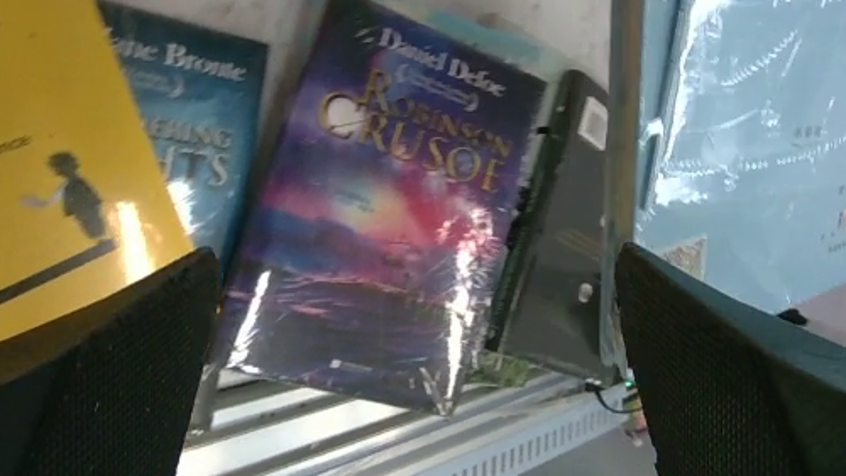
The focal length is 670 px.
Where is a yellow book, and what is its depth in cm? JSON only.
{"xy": [21, 204], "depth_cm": 28.6}
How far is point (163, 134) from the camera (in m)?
0.34
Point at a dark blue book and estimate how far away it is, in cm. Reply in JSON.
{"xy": [369, 258], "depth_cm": 37.8}
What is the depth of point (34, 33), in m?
0.28
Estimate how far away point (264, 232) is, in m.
0.36
